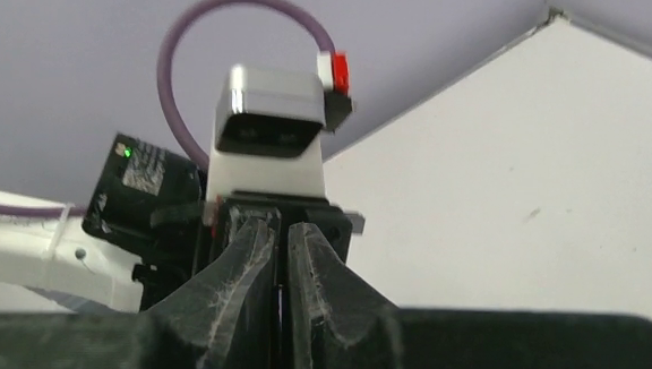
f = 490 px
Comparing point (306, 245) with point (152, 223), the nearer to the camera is point (306, 245).
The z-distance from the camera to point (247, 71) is twenty centimetres.
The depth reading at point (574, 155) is sixty-two centimetres.
